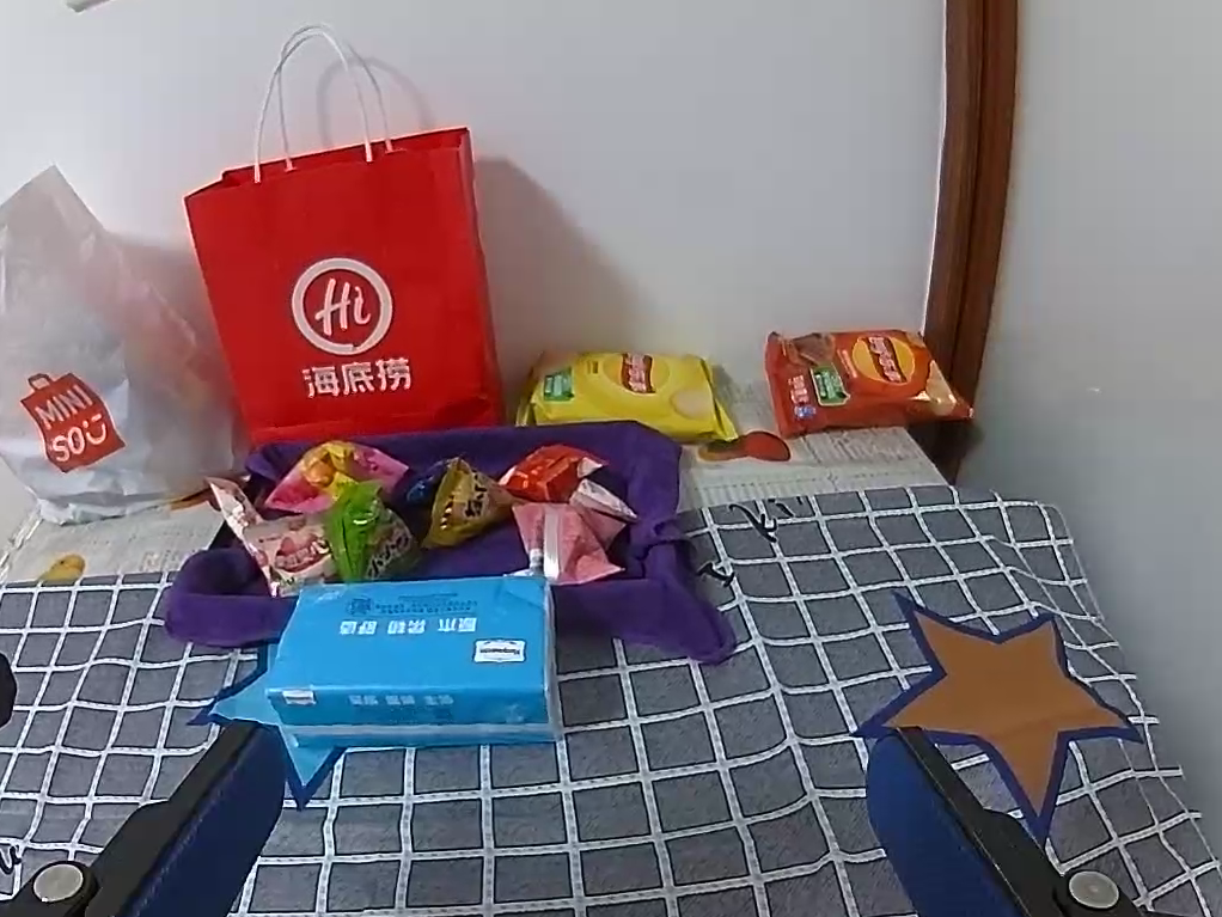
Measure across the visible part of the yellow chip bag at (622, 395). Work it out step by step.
True size ≈ 17.1 cm
Edges: (527, 392), (720, 400)
Size in pixels = √((720 − 527)² + (400 − 392)²) = 193 px
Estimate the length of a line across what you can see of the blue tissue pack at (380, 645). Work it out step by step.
True size ≈ 9.4 cm
Edges: (376, 583), (389, 746)
Size in pixels = √((389 − 376)² + (746 − 583)²) = 164 px
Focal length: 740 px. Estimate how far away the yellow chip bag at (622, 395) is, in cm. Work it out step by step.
Distance = focal length × true size / size in pixels = 740 × 17.1 / 193 = 65.6 cm
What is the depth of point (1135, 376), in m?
0.442
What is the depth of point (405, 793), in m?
0.375
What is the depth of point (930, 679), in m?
0.406
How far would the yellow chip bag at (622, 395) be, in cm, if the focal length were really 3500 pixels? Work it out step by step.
Distance = focal length × true size / size in pixels = 3500 × 17.1 / 193 = 310.1 cm
